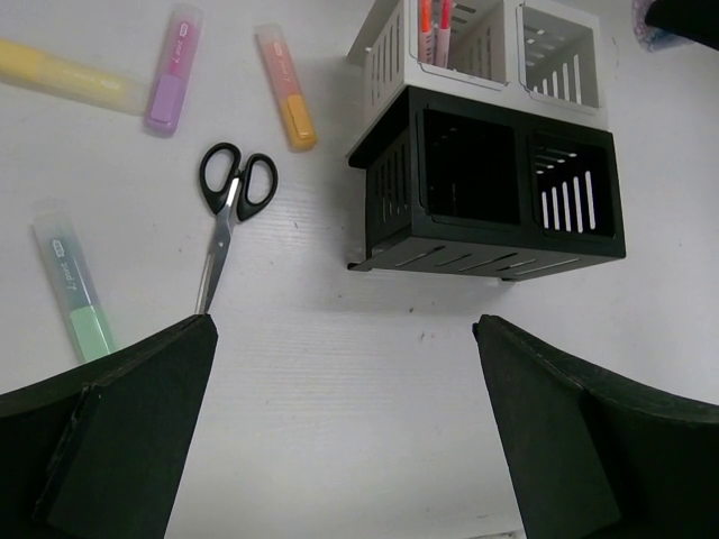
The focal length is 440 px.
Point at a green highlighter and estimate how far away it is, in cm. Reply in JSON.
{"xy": [58, 241], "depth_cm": 31.0}
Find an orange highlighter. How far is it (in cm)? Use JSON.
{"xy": [273, 44], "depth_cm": 39.2}
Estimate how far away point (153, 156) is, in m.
0.35
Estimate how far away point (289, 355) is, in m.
0.37
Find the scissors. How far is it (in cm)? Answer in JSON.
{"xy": [230, 202], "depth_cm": 36.5}
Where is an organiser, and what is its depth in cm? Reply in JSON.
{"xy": [515, 44], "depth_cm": 33.4}
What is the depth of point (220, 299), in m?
0.35
